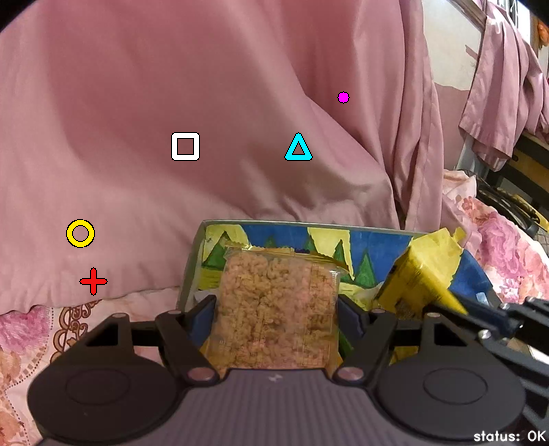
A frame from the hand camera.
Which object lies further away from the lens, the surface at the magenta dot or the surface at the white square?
surface at the magenta dot

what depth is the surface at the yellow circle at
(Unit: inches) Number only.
9.1

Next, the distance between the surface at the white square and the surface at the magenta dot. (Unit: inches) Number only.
7.4

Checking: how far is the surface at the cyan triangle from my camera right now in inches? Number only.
8.3

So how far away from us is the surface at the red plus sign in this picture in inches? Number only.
8.0

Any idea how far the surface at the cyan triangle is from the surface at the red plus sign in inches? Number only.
9.3

